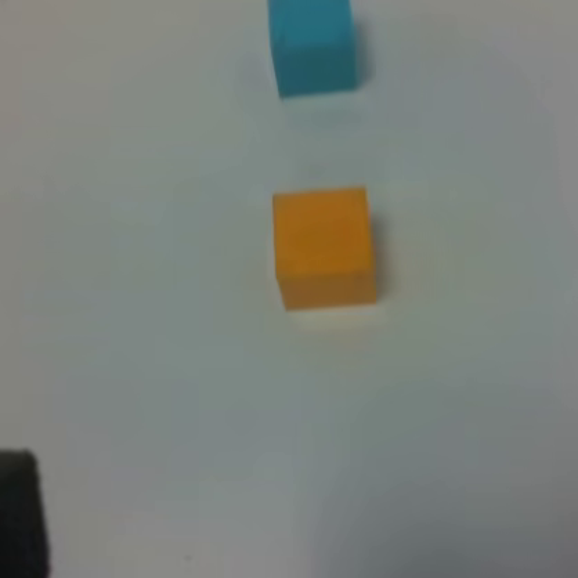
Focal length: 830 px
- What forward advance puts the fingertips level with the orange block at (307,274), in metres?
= 0.170
